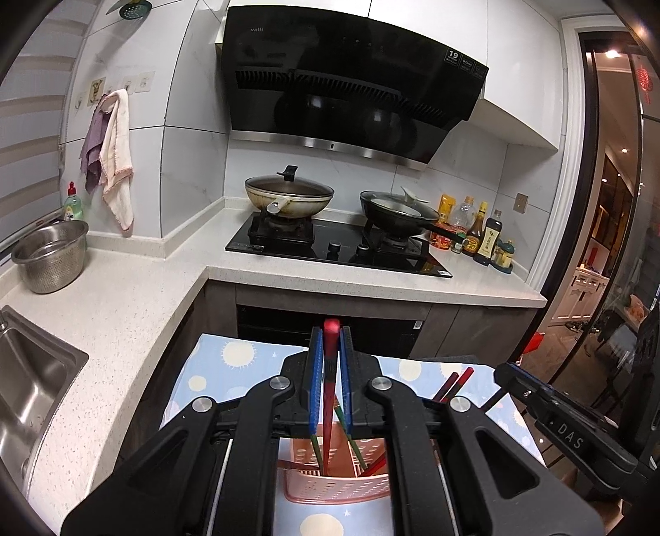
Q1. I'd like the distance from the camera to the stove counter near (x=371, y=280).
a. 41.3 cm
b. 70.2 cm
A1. b

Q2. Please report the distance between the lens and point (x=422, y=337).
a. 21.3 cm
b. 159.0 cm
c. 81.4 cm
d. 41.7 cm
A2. c

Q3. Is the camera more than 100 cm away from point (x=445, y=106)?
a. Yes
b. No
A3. b

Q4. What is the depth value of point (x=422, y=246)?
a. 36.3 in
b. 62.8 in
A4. a

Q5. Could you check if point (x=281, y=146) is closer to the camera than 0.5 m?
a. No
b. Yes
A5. a

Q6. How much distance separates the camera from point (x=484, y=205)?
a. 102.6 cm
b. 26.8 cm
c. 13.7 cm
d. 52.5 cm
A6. a

